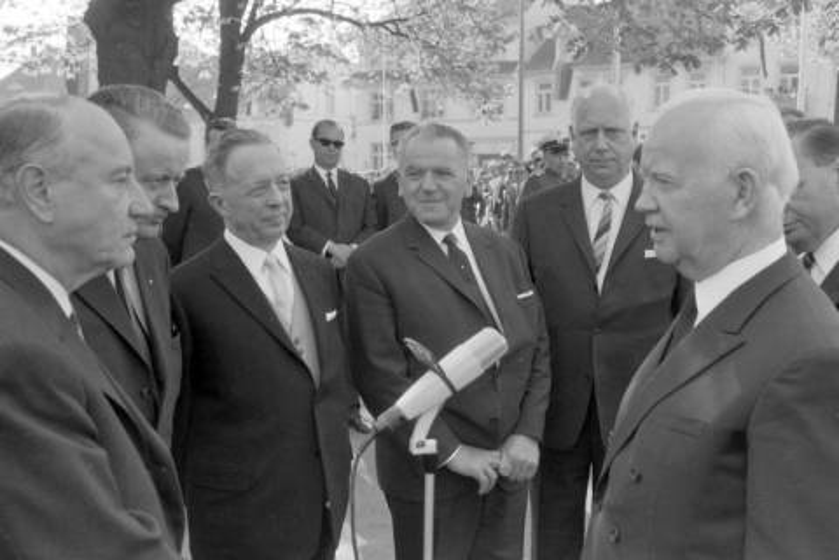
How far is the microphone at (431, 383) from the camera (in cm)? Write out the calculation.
Opposite edges: (378, 431), (501, 333)
Real size across the line of sight ~ 42.2 cm
Apparent size = sqrt((501 - 378)**2 + (431 - 333)**2) = 157 px
Focal length ~ 1080 px
Depth = focal length * real size / apparent size = 1080 * 42.2 / 157 = 290.3 cm
